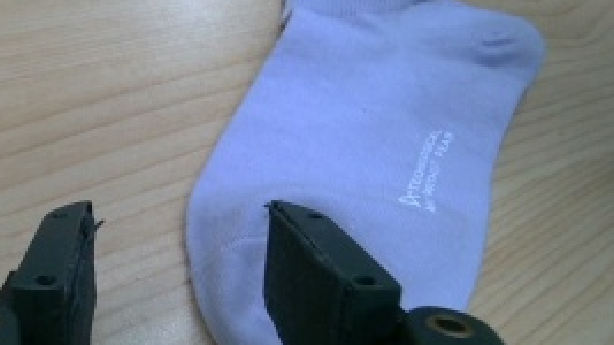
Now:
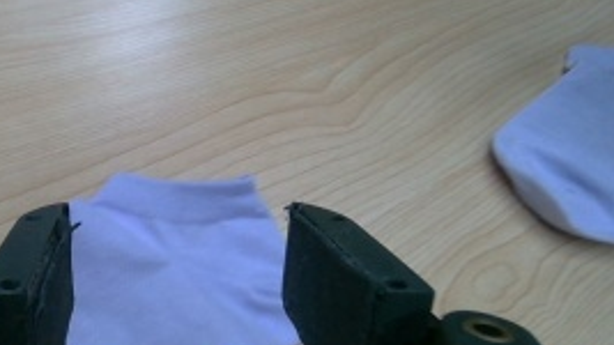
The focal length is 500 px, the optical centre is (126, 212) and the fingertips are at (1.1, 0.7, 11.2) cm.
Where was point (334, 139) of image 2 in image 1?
[563, 52]
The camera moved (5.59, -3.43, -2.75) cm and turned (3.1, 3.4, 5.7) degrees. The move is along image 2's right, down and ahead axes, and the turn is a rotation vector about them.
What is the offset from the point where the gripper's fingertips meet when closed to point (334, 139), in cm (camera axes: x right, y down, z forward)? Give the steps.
Same point in image 1: (563, 52)
Lens distortion: small
Corrected for the turn = (563, 52) rotated by (-3.1, -3.4, -5.7) degrees = (491, 50)
Disparity in x = 491 - 334 = 157 px
Pixels from centre = 491 - 126 = 365 px
Depth = (focal length * move right - pixels from centre * move ahead) / disparity = (500 * 5.59 - 365 * (-2.75)) / 157 = (2795 - (-1003.75)) / 157 = 3798.75 / 157 = 24.2 cm
Right of the camera = (x - centre x) * depth / focal length = (334 - 126) * 24.2 / 500 = 10.1 cm
Down from the camera = (y - centre y) * depth / focal length = (139 - 212) * 24.2 / 500 = -3.5 cm
Offset = (right, down, depth) - fingertips = (10.1, -3.5, 24.2) - (1.1, 0.7, 11.2) = (9.0, -4.2, 13.0) cm
Between the fingers? no
